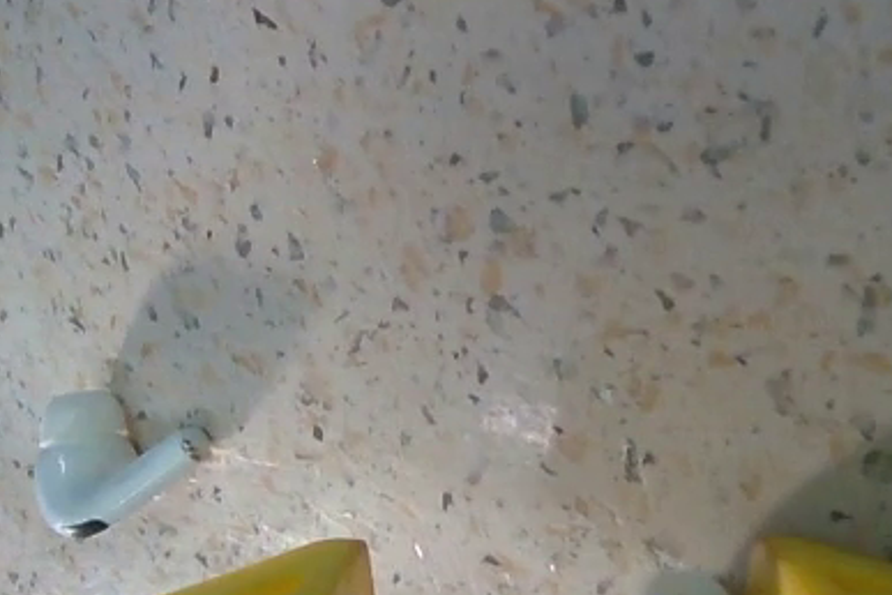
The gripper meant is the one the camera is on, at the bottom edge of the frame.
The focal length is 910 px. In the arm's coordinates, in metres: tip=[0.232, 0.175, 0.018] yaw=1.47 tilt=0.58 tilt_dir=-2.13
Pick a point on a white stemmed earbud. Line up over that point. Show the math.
White stemmed earbud: pixel (95, 478)
Spot straight below the gripper: (604, 543)
Error right in the image ~ -0.081 m
Error up in the image ~ -0.007 m (as if seen from straight overhead; perspective puts the point's pixel above the landing spot)
Image right, in the arm's axes = (cos(yaw), sin(yaw)) = (cos(1.47), sin(1.47)) = (0.101, 0.995)
Image up, in the arm's axes = (-sin(yaw), cos(yaw)) = (-0.995, 0.101)
Move = error right * image right + error up * image up = -0.081 * (0.101, 0.995) + (-0.007) * (-0.995, 0.101) = (-0.001, -0.081) m
Target = tip + move = (0.232, 0.175) + (-0.001, -0.081) = (0.231, 0.094) m
Length of the move = sqrt((-0.001)**2 + (-0.081)**2) = 0.081 m
Lined up already (within 0.02 m)? 0.081 >= 0.02, so no
